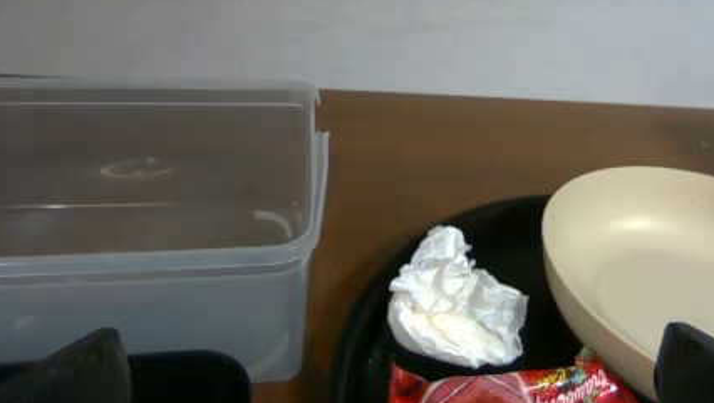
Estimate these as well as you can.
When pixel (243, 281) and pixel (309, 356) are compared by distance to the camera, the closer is pixel (243, 281).
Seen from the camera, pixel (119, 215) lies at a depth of 0.412 m.
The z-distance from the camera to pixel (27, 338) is 0.250 m.
